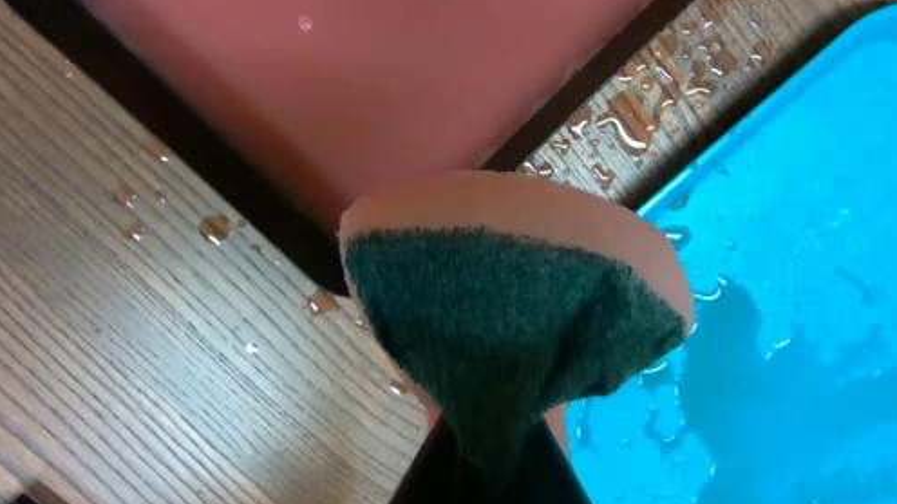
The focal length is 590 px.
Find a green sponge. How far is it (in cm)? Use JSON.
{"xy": [519, 320], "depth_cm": 7.6}
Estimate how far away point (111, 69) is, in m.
0.219
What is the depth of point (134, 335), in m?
0.268
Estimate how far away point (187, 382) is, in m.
0.274
